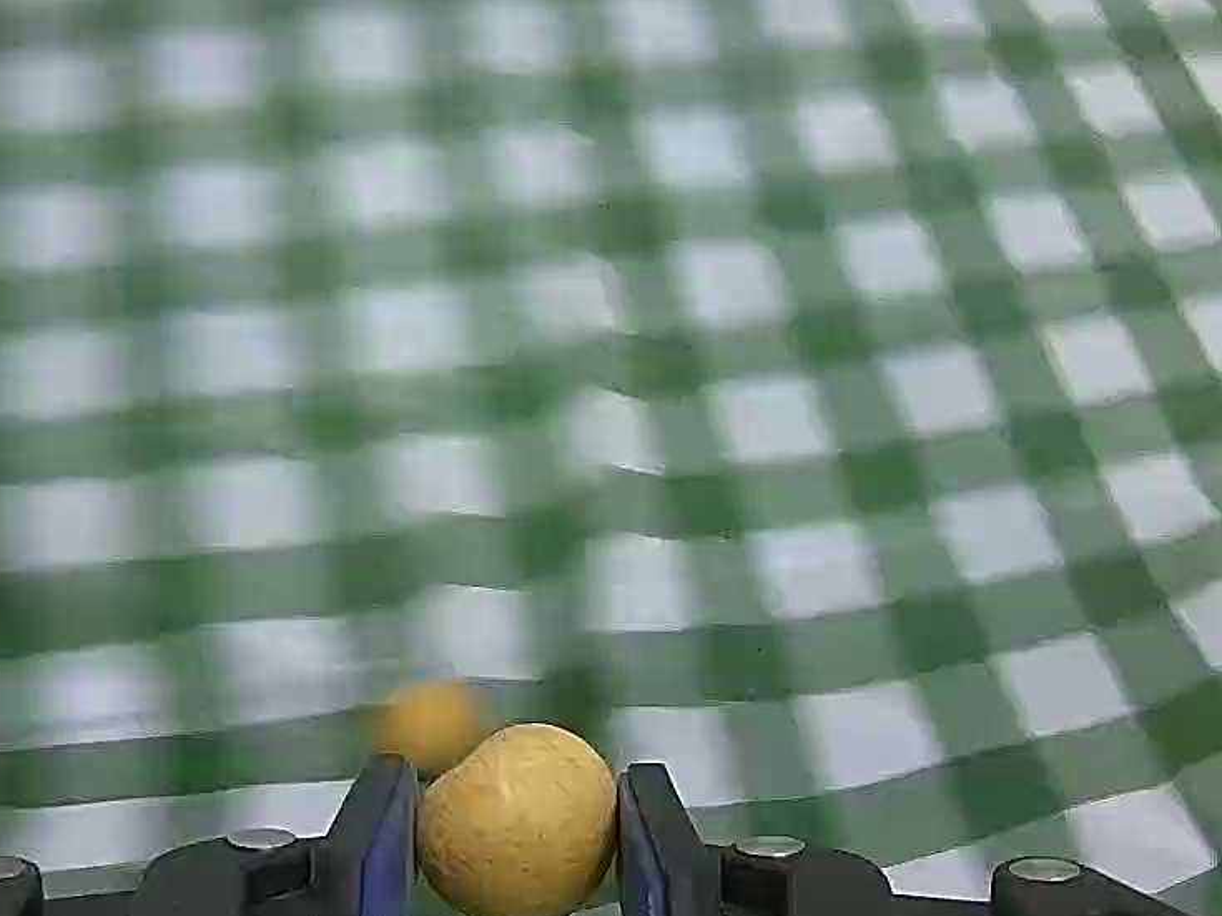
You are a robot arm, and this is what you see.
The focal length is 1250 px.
Q: Estimate the yellow-green fruit at 517,822's real width, not how big it looks in the image.
A: Maybe 24 mm.
